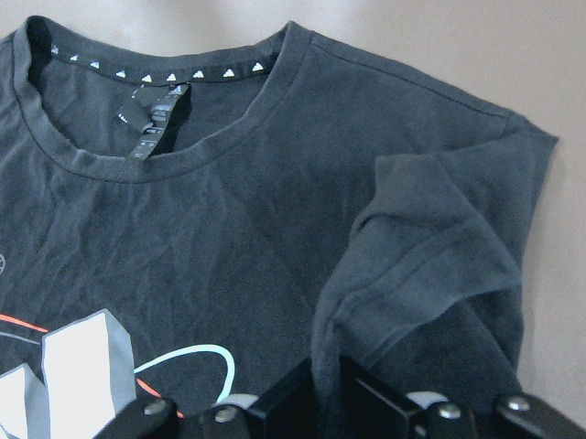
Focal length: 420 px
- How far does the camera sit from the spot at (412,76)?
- Roughly 10.0 in
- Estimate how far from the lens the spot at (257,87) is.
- Roughly 10.6 in
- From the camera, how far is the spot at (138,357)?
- Roughly 8.7 in
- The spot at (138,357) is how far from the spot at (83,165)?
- Roughly 4.8 in
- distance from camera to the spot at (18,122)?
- Roughly 11.0 in
